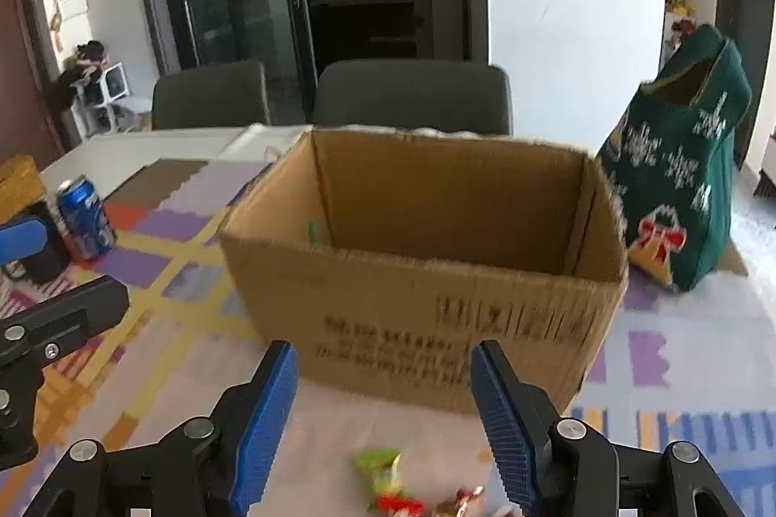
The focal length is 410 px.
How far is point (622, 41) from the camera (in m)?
1.038
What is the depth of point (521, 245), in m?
0.331
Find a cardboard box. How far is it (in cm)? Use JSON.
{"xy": [402, 304], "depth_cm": 20.8}
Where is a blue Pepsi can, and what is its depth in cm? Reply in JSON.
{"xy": [79, 204], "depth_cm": 41.1}
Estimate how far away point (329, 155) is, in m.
0.333
